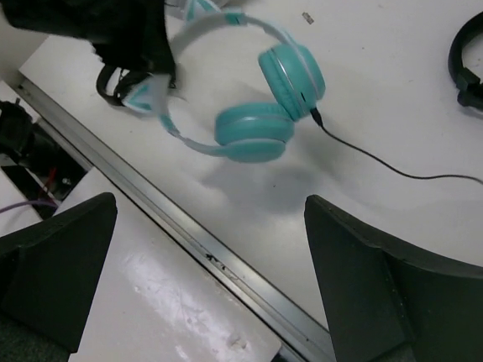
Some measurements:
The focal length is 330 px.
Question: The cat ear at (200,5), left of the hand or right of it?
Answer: Left.

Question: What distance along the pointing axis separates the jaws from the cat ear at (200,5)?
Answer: Approximately 33.2 cm.

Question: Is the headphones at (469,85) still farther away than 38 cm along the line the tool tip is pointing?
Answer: Nope.

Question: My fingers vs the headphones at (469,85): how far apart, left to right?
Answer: Right by 31.0 cm.

